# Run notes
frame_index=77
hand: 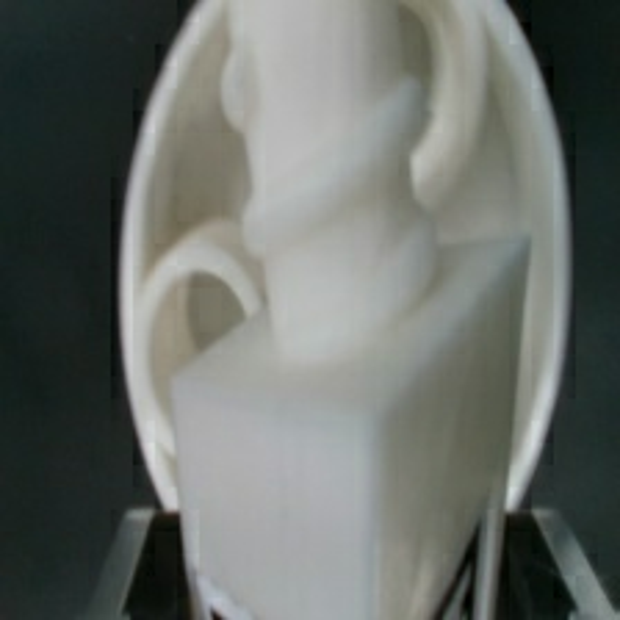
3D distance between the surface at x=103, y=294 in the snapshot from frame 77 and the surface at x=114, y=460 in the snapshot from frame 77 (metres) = 0.031
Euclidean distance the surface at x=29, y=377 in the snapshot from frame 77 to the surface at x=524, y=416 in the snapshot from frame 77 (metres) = 0.153
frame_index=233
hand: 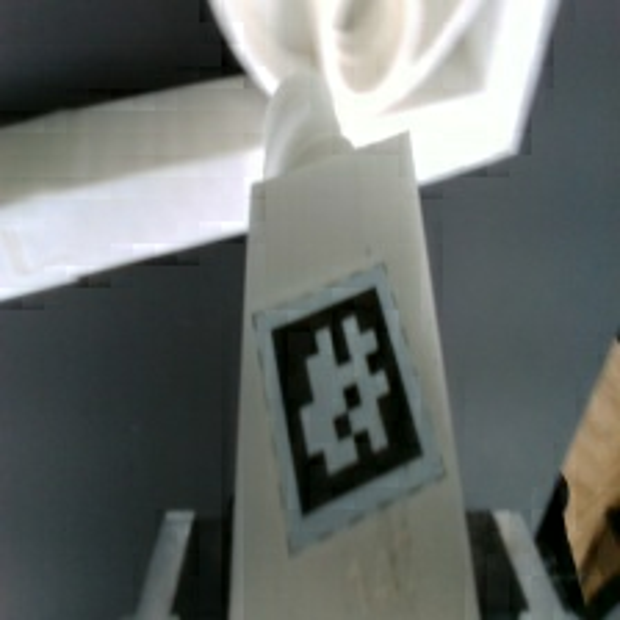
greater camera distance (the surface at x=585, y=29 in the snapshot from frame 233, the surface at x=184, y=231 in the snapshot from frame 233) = surface at x=585, y=29 in the snapshot from frame 233
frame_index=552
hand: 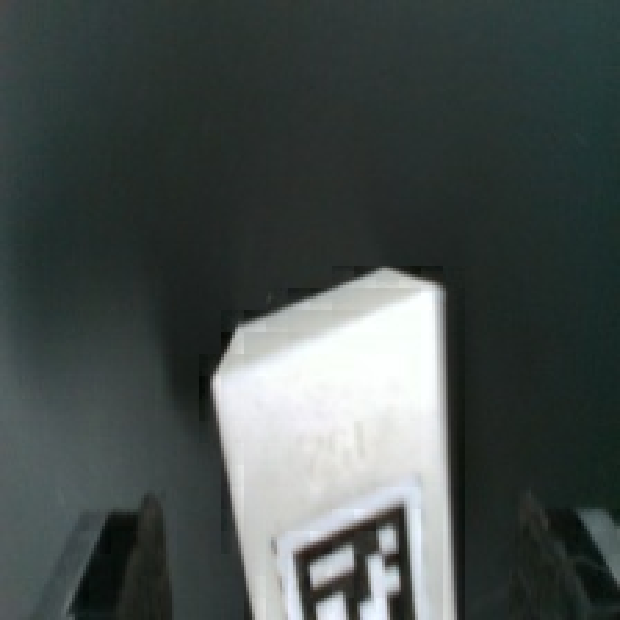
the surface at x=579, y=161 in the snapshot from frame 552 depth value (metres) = 0.102
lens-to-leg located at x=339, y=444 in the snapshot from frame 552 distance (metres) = 0.071
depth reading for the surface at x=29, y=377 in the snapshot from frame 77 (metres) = 0.136
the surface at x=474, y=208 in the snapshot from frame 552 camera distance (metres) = 0.101
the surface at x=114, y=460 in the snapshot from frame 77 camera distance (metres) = 0.140
